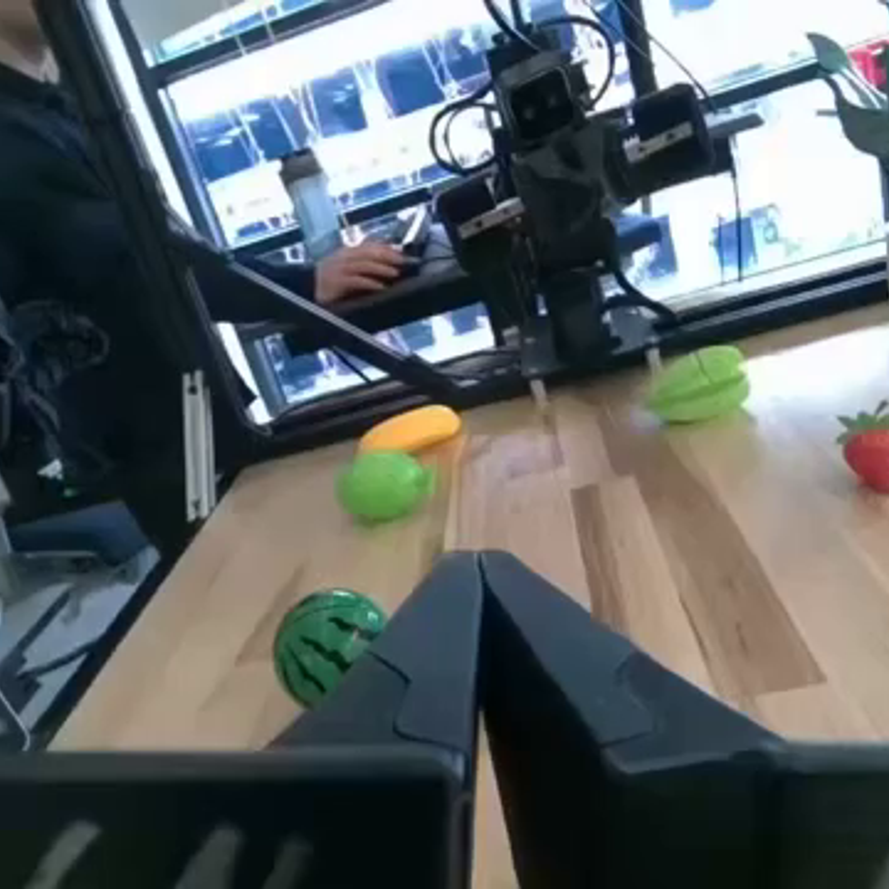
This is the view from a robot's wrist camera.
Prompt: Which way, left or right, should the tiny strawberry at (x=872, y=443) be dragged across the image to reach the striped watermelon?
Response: left

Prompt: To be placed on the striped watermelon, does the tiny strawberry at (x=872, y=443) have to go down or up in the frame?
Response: down

